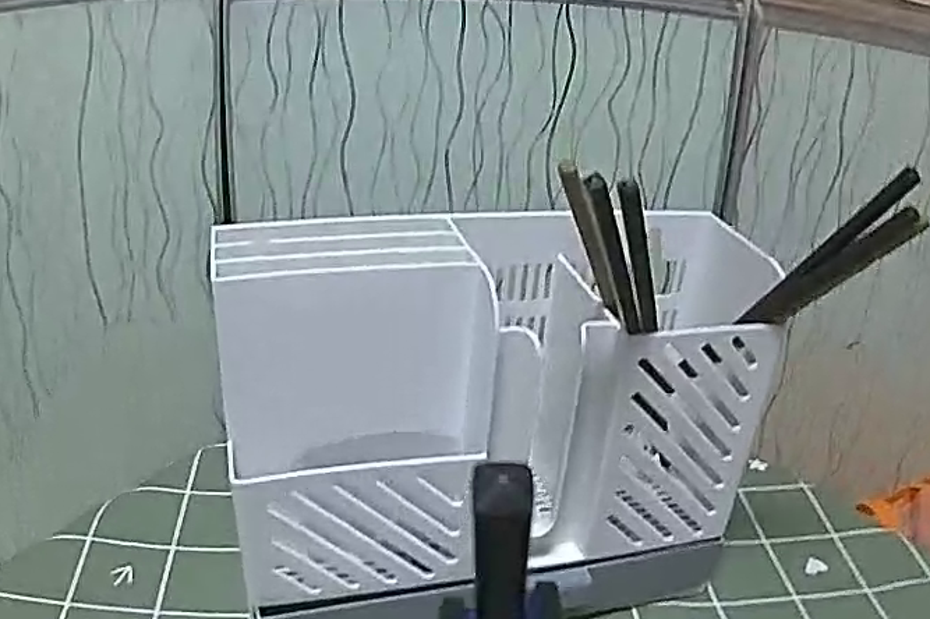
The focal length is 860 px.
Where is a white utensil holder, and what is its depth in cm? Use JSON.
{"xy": [391, 356], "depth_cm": 33.6}
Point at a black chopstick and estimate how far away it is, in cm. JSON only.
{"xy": [646, 300], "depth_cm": 32.3}
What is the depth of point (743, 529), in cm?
50.2
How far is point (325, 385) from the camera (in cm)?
33.7
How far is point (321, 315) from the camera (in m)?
0.322
